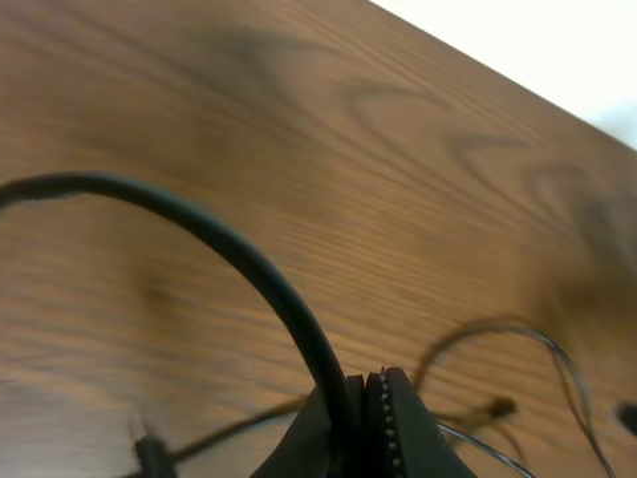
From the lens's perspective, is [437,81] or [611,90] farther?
[611,90]

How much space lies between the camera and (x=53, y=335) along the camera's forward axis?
0.25 meters

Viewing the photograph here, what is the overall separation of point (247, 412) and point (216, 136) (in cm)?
18.3

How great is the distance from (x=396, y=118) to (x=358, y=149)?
5.0 centimetres

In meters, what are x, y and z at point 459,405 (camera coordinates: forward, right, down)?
(0.336, 0.114, 0.134)

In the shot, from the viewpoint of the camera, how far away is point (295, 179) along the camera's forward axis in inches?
12.58

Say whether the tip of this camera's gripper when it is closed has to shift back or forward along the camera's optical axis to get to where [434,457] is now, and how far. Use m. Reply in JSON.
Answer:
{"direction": "back", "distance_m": 0.037}

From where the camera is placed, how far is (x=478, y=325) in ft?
1.17

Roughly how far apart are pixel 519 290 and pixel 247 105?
285mm

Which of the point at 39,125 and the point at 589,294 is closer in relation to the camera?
the point at 39,125

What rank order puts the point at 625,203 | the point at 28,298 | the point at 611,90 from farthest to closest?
the point at 625,203, the point at 611,90, the point at 28,298

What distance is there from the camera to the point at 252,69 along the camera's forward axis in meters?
0.32

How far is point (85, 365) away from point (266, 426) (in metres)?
0.11

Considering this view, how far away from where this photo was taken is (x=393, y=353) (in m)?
0.32

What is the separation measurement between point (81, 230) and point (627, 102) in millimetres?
514

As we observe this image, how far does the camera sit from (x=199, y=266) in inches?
11.19

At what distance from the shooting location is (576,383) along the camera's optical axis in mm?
389

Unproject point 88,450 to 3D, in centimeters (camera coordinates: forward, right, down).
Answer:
(24.5, -12.3, 11.4)

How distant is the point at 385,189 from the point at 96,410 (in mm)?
243

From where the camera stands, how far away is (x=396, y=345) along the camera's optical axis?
325 mm

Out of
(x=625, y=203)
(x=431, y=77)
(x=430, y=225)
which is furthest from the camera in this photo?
(x=625, y=203)

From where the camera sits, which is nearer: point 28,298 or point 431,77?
point 28,298

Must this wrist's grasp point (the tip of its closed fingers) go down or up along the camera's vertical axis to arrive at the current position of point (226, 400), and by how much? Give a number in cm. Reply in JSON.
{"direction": "down", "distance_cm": 6.6}

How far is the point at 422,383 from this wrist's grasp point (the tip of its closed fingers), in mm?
256

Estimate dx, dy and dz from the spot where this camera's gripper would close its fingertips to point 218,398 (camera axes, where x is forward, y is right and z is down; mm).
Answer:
(178, -70, 65)

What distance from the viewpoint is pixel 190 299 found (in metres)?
0.28

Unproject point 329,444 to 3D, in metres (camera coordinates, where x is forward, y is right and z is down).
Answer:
(0.067, 0.002, 0.032)
